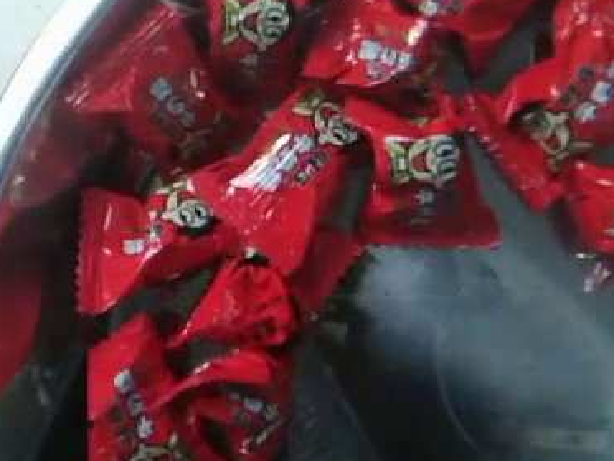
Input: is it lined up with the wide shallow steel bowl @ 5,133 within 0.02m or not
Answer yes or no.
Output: No
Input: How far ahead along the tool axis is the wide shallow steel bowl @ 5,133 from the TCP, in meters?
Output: Approximately 0.058m
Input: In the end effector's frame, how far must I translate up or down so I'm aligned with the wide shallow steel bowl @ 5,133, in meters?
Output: Up: 0.023m
